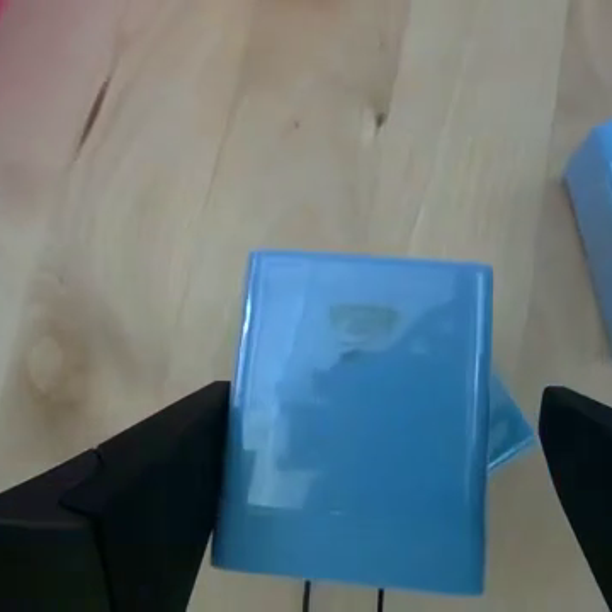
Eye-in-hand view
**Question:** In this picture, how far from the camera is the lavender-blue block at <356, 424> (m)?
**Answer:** 0.091

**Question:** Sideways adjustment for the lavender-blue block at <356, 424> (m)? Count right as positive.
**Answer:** -0.007

